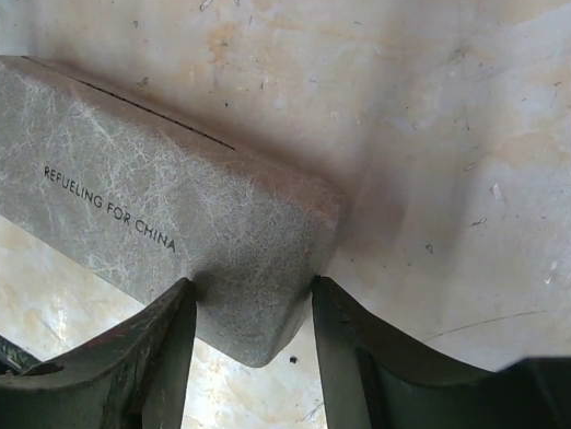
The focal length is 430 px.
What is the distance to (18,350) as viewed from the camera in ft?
0.938

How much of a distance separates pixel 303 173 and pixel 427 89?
0.158ft

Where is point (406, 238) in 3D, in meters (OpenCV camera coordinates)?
(0.041, 0.008, 0.147)

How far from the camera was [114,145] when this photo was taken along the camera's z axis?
0.478 feet

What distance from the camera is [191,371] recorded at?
0.209m

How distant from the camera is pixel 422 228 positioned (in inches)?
5.68

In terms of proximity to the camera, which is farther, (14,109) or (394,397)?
(14,109)

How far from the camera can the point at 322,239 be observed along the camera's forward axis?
0.125 m

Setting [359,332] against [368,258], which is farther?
[368,258]

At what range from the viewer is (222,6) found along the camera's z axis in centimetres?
15.5

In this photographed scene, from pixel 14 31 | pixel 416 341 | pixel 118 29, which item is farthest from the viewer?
pixel 14 31

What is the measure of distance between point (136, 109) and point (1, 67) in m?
0.061

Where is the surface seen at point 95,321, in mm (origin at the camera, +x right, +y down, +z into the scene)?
(-106, 59, 232)

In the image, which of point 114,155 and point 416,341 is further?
point 114,155

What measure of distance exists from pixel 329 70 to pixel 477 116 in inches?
1.91

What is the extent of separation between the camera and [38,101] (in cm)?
15.7

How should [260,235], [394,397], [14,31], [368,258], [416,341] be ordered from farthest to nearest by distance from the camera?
[14,31] → [368,258] → [260,235] → [416,341] → [394,397]

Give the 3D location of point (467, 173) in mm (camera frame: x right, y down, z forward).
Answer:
(56, -13, 135)

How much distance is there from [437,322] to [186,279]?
0.087 metres

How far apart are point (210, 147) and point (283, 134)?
0.030 m

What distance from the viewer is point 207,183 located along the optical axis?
13.3 centimetres

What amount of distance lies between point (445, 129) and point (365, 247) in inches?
1.88

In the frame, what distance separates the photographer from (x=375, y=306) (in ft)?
0.520
